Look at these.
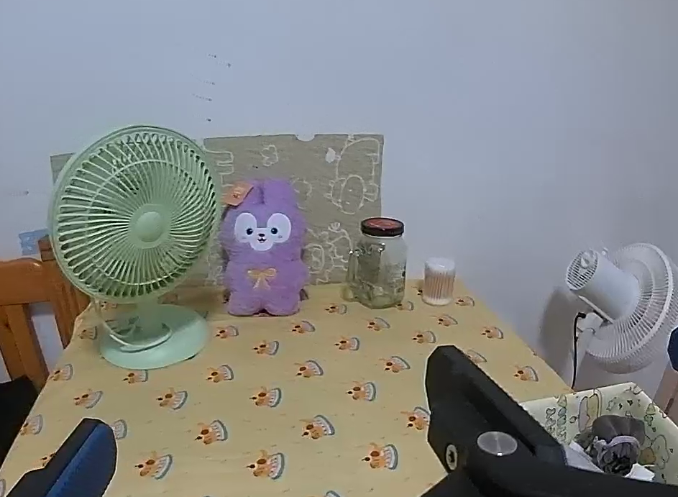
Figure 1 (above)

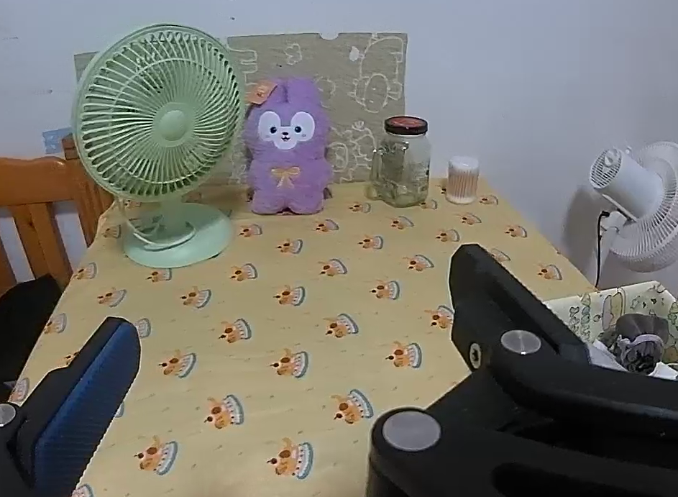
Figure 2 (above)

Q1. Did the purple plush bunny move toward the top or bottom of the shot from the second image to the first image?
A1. Bottom

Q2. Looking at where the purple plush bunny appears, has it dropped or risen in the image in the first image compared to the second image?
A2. Dropped

